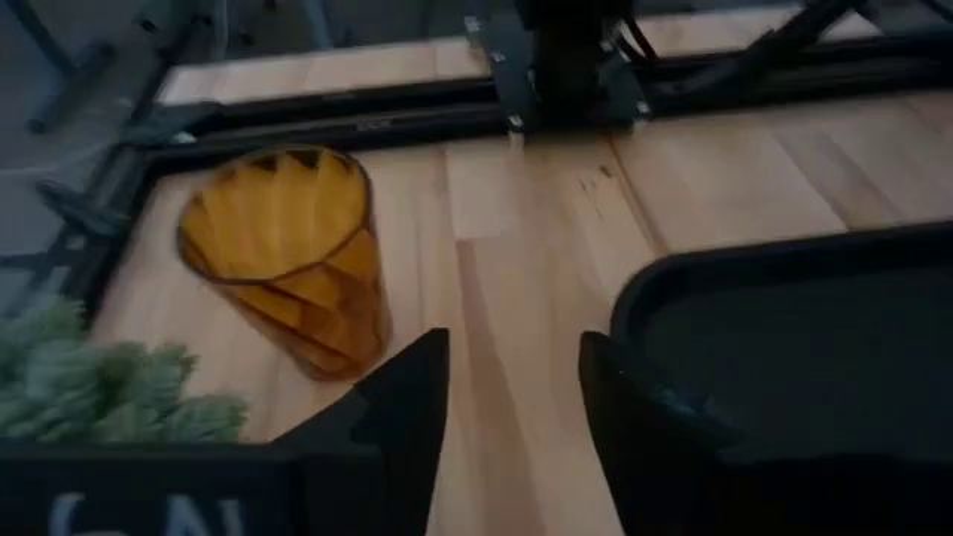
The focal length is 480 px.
**Question:** does the gripper need to shift right to line up with the amber cup
True or false?
**Answer:** False.

**Question:** How far in front of the end effector tip, along its axis, is the amber cup?
**Answer:** 0.085 m.

